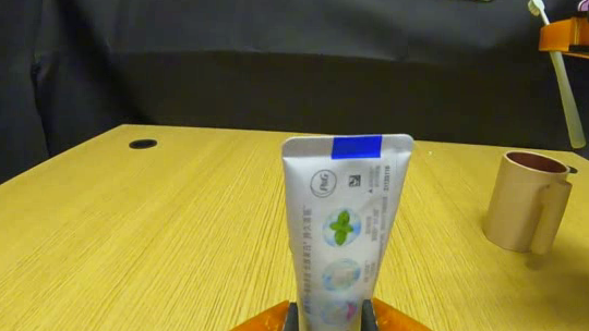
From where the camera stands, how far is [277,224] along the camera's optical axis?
35.4 cm

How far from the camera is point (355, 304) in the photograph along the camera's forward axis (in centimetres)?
12.8

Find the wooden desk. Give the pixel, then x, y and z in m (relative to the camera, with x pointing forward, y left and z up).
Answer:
[76, 257], at (0.271, 0.207, -0.096)

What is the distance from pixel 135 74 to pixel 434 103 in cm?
61.6

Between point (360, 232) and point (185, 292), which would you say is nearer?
point (360, 232)

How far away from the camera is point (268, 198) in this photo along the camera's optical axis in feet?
1.357

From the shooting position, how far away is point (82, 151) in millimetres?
544

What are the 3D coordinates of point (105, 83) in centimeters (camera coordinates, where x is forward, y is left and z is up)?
(66.9, 42.2, 20.2)

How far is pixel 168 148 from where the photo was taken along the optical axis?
0.578 meters

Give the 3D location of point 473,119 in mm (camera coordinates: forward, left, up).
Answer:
(642, -366, 110)

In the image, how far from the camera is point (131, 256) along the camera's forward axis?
0.283m

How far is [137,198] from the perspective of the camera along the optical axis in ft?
1.295

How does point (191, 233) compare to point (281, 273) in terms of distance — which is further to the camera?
point (191, 233)

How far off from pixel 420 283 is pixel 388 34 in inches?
20.58

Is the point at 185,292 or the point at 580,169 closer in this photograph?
the point at 185,292

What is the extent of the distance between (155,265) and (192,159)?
276 mm

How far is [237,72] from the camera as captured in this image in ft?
2.104

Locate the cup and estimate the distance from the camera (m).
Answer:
(529,200), 0.281 m

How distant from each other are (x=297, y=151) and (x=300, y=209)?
2.2 cm

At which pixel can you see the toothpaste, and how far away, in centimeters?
(338,246), 11.7 centimeters

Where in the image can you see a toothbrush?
[561,76]
